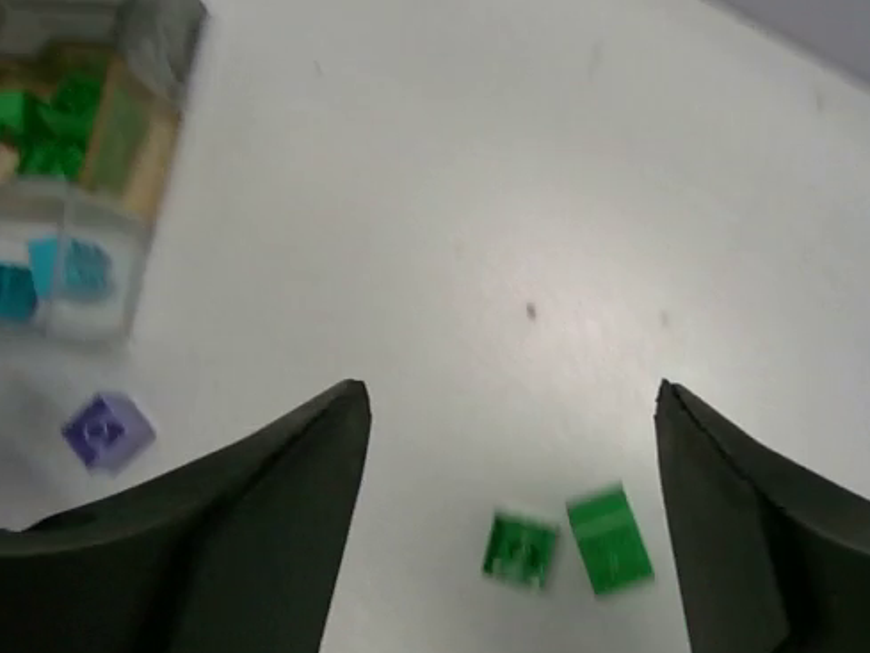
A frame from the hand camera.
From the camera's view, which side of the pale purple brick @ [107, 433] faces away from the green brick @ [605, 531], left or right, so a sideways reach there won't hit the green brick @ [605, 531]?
left

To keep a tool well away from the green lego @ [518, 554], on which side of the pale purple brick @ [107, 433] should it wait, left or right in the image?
left

